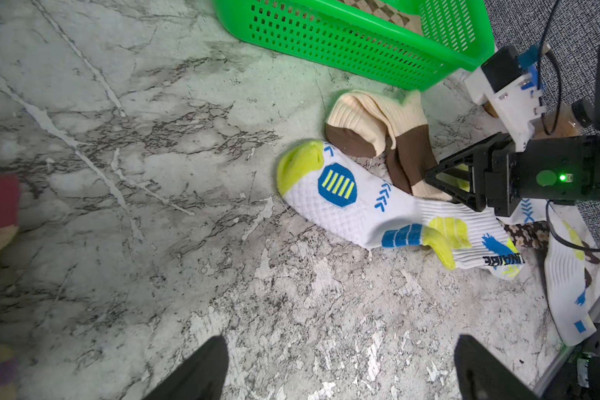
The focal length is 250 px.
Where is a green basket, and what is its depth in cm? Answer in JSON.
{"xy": [272, 12], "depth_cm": 24.4}
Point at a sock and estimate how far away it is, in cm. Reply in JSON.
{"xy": [357, 206], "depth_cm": 27.7}
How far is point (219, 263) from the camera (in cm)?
21.7
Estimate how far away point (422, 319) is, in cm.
28.5
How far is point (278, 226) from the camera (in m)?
0.248
